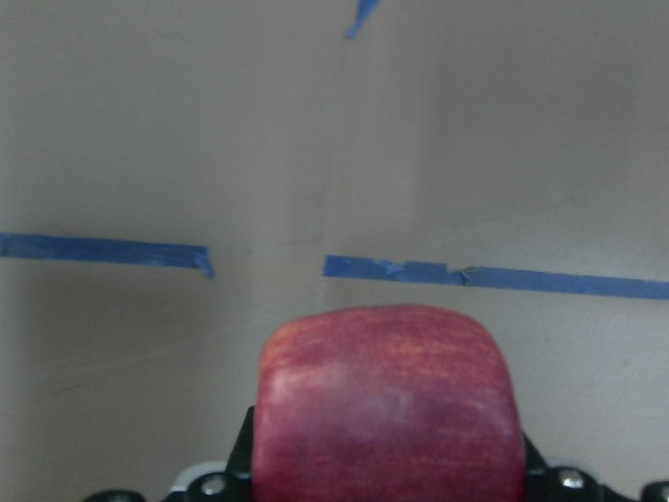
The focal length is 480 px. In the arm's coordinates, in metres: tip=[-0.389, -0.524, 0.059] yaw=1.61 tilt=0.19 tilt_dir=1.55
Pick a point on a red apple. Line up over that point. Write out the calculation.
Red apple: at (387, 405)
Spot straight below the gripper: (336, 356)
Offset right in the picture ≈ -0.004 m
Offset up in the picture ≈ 0.021 m (as if seen from straight overhead; perspective puts the point's pixel below the landing spot)
Picture right, in the arm's axes = (cos(yaw), sin(yaw)) = (cos(1.61), sin(1.61)) = (-0.039, 0.999)
Picture up, in the arm's axes = (-sin(yaw), cos(yaw)) = (-0.999, -0.039)
Move = offset right × picture right + offset up × picture up = -0.004 × (-0.039, 0.999) + 0.021 × (-0.999, -0.039) = (-0.021, -0.005) m
Goal = tip + move = (-0.389, -0.524) + (-0.021, -0.005) = (-0.410, -0.529) m
Distance to move = √((-0.021)² + (-0.005)²) = 0.022 m
Already lined up (within 0.02 m)? 0.022 ≥ 0.02, so no
